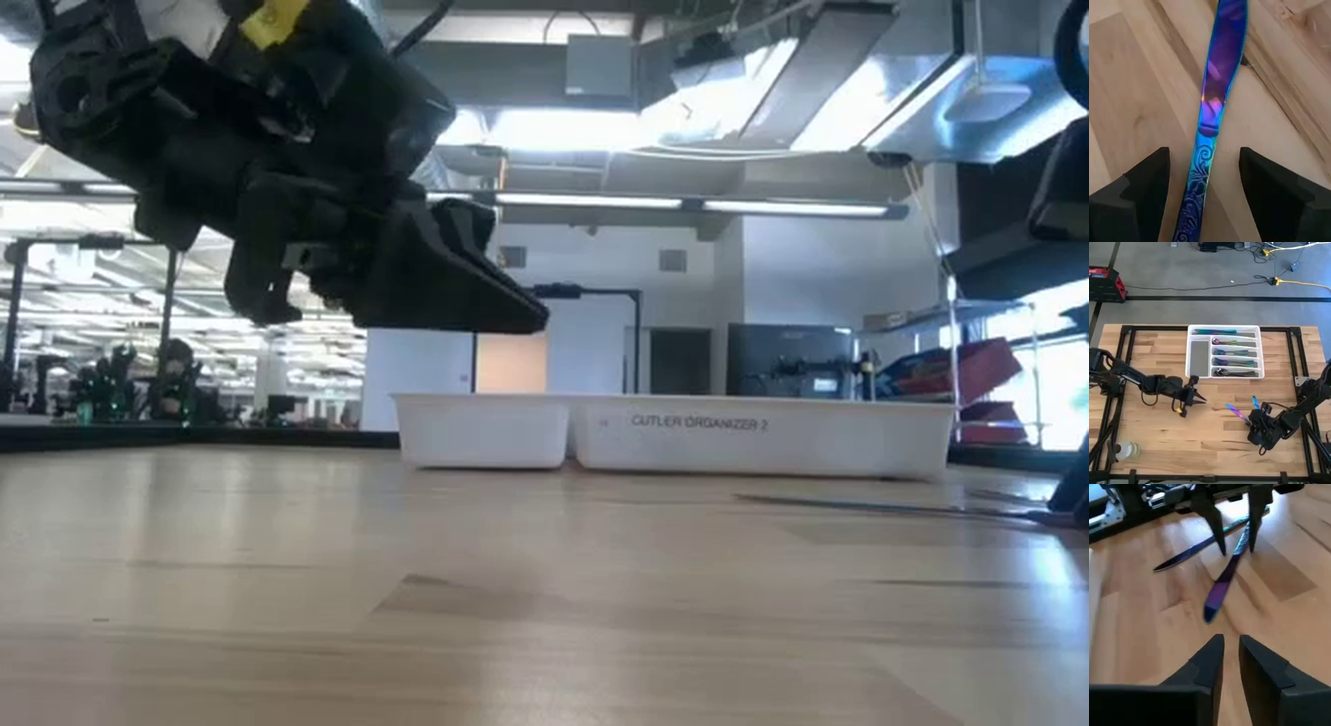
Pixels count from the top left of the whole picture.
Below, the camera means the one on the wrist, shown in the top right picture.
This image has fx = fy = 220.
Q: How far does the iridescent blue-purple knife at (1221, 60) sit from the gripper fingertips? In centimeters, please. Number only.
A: 5.4
